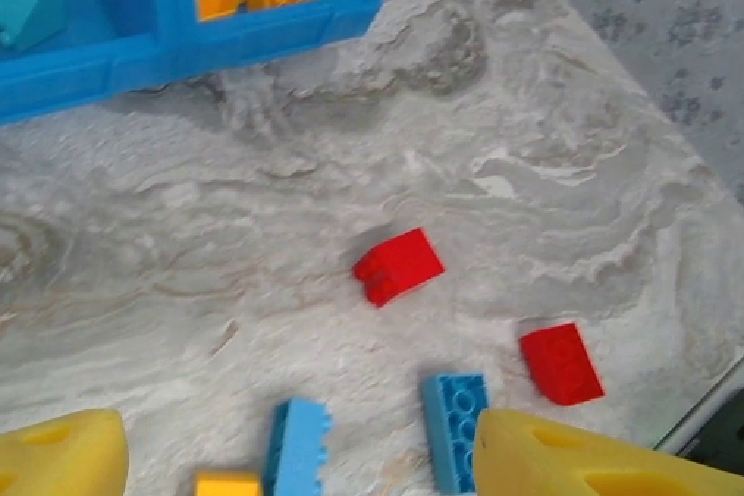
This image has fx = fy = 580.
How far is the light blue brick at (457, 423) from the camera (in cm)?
30.2
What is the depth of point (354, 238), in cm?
37.7
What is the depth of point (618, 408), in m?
0.38
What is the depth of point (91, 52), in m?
0.31
